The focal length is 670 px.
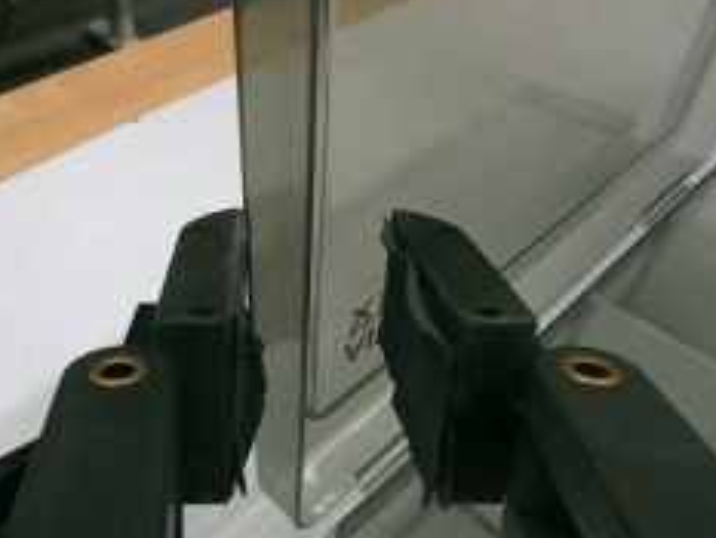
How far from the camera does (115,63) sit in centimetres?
38.0

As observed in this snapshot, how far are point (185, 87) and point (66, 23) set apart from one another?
1.806 meters

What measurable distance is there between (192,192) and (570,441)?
0.728ft

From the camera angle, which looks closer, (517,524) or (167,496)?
(167,496)

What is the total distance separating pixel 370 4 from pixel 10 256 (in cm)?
18.6

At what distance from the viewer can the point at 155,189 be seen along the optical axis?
0.263 meters

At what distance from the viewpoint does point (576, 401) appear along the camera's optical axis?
71 millimetres

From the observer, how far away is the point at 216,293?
0.082 metres

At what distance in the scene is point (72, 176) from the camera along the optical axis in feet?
0.863

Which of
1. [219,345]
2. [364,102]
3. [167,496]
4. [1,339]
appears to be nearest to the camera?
[167,496]

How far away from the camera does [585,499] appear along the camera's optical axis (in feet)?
0.206

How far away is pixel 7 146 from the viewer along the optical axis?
1.020ft

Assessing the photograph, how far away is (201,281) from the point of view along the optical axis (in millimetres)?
85

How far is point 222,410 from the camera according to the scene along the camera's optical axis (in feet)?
0.256

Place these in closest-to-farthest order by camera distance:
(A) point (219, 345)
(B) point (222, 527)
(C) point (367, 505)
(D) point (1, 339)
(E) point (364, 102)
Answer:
(A) point (219, 345) < (E) point (364, 102) < (C) point (367, 505) < (B) point (222, 527) < (D) point (1, 339)

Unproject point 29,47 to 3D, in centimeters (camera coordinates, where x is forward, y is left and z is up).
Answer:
(175.1, 90.2, 61.0)

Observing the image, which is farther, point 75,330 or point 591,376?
point 75,330

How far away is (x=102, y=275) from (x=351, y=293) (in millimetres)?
137

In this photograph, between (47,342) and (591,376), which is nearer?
(591,376)

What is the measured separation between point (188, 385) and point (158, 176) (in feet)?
0.685

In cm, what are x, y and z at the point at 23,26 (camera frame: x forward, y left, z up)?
(183.7, 96.4, 70.2)

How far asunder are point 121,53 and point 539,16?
31.2cm

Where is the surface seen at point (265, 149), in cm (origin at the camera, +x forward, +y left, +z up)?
(9.6, 1.3, 1.7)
